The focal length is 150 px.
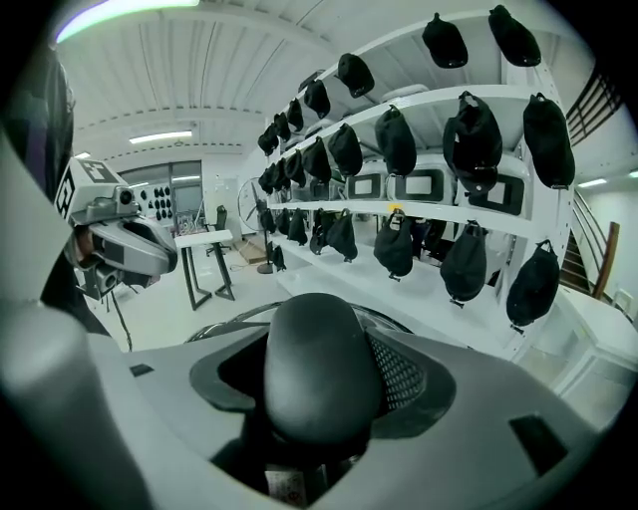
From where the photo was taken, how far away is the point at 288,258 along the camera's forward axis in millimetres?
1995

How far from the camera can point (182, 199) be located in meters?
3.064

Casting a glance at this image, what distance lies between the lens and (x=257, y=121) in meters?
2.338

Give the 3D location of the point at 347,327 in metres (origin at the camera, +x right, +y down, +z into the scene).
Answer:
(0.018, 0.042, 0.081)

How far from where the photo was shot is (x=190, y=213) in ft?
10.710

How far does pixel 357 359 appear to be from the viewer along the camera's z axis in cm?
6.8

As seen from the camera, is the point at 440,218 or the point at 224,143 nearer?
the point at 440,218

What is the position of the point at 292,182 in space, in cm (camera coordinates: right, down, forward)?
(-20.8, -62.7, 123.2)

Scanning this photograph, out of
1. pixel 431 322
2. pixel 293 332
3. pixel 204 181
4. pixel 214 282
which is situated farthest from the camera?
pixel 204 181

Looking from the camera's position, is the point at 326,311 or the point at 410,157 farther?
the point at 410,157

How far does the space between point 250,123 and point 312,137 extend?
2.929m

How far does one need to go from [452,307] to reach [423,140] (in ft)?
3.043

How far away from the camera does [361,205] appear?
0.651 meters

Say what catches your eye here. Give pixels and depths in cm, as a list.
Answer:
- lid handle (321,364): 6.4 cm

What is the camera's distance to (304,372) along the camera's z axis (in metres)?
0.061

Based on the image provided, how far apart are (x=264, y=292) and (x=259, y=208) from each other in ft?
3.866

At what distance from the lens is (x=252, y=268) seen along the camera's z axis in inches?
98.34

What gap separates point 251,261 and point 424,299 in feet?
8.973
